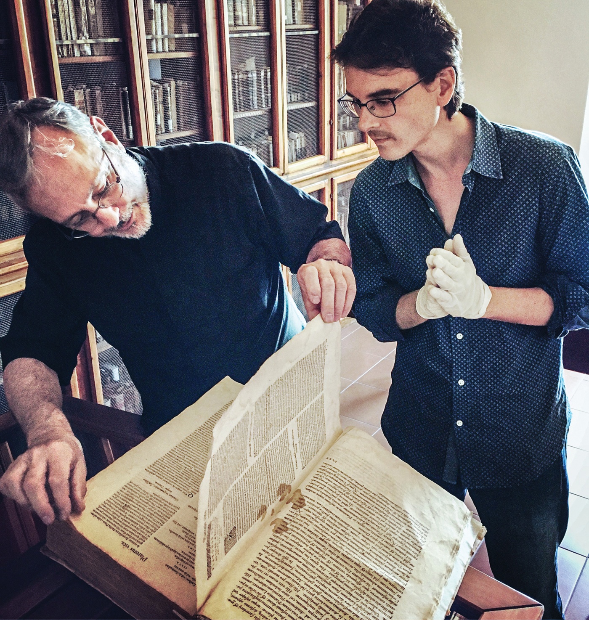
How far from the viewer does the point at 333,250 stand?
119 centimetres

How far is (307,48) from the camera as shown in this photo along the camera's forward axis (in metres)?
3.12

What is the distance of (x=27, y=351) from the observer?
113 centimetres

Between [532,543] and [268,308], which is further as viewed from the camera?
[268,308]

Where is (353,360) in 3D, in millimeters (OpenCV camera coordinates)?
(352, 300, 3385)

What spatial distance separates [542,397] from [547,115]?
10.7 feet

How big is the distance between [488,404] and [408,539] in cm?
49

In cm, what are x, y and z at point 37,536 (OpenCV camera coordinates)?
(-51, 45, 112)

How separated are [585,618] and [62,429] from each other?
5.53 ft

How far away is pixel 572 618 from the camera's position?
1740 millimetres

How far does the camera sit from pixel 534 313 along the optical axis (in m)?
1.05

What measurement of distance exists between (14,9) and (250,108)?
124 centimetres

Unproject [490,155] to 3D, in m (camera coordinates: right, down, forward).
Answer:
(0.37, -0.29, 1.07)

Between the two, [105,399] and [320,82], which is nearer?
[105,399]

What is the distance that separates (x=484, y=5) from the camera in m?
3.81

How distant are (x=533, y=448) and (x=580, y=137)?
3281mm

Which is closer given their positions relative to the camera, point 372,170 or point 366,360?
point 372,170

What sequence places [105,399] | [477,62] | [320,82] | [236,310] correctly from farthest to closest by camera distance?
1. [477,62]
2. [320,82]
3. [105,399]
4. [236,310]

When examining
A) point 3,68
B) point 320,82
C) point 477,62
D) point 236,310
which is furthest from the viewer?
point 477,62

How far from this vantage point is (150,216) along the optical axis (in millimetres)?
1251

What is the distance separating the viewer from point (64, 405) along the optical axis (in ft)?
4.14

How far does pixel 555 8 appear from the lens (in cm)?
357

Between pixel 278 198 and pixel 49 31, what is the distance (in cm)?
116
